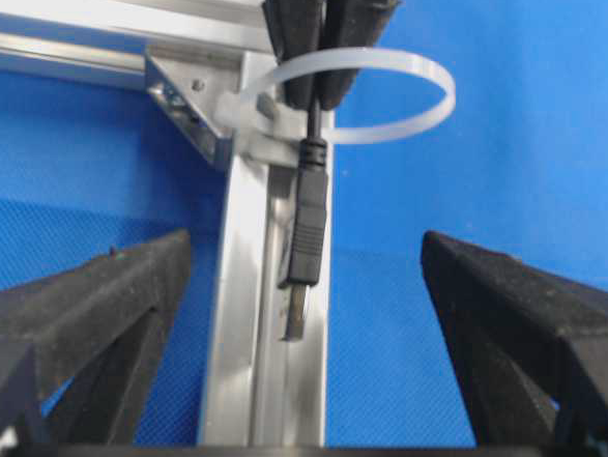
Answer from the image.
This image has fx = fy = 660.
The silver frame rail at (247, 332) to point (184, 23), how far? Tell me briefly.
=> Somewhere around 4.0 inches.
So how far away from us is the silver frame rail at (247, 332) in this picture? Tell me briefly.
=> It's roughly 6.6 inches from the lens.
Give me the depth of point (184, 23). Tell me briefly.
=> That's 8.1 inches.
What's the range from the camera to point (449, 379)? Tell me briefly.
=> Estimated at 8.1 inches.
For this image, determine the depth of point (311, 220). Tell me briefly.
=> Point (311, 220) sits about 6.6 inches away.
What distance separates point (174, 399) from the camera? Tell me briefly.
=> 7.3 inches.
